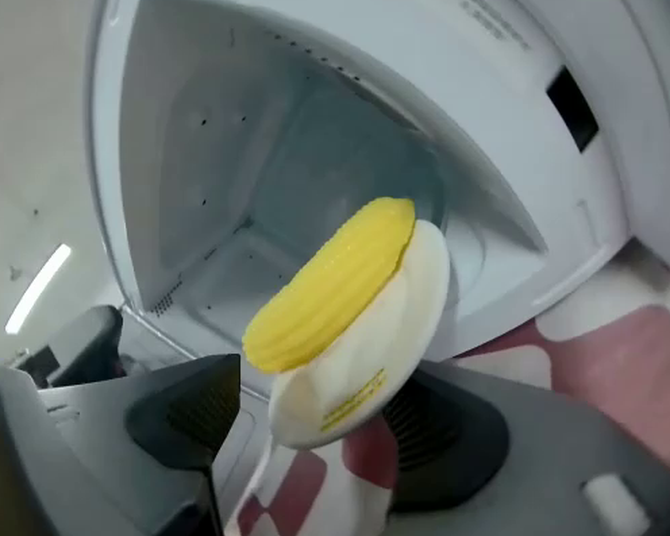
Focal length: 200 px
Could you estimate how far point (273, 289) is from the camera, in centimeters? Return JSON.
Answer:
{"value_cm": 33.5}
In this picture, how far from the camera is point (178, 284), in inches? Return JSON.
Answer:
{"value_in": 8.9}
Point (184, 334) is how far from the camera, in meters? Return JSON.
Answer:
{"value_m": 0.201}
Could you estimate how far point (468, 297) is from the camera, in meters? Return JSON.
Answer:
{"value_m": 0.094}
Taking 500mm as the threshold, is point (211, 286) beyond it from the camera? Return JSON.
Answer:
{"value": false}
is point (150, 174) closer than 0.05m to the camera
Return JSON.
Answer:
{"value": false}
